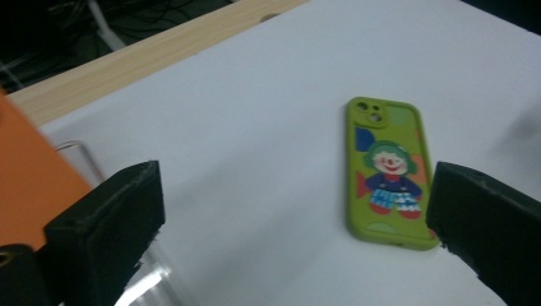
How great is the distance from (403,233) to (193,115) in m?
0.223

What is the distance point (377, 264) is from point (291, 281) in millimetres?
68

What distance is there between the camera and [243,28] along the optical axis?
40.8 centimetres

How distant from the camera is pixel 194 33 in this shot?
397 millimetres

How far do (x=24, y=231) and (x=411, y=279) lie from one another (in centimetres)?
26.0

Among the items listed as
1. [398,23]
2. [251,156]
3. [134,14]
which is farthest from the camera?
[134,14]

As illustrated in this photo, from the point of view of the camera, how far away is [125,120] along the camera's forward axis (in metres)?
0.281

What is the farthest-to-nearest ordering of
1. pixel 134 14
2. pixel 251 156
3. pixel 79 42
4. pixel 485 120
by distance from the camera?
pixel 134 14 > pixel 79 42 > pixel 485 120 > pixel 251 156

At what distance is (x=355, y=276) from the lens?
207mm

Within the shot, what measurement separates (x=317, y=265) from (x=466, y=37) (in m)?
0.375

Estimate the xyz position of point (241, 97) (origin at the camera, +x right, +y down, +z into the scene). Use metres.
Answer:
(-0.031, -0.061, 0.303)

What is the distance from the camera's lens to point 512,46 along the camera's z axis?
0.367 metres

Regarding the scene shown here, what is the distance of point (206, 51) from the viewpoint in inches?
13.52

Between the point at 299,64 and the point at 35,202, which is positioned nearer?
the point at 35,202

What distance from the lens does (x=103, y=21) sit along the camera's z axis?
1.372 metres

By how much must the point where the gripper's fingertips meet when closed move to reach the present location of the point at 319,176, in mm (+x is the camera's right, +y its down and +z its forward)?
(35, 14, 139)

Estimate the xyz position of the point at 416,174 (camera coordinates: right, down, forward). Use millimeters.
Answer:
(129, 18, 245)

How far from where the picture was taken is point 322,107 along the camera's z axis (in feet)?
0.977

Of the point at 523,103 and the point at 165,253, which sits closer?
the point at 165,253

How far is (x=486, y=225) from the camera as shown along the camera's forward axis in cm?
6.9

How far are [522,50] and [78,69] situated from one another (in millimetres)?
577

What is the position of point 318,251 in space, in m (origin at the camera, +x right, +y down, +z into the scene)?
(0.037, 0.077, 0.216)

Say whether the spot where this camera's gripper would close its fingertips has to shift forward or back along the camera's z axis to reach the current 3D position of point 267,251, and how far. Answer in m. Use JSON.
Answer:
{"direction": "forward", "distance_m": 0.102}

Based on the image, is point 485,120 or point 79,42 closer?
point 485,120

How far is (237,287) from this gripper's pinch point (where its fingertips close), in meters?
0.130

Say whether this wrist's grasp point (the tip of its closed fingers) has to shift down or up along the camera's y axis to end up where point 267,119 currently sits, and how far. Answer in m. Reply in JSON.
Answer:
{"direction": "up", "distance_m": 0.043}
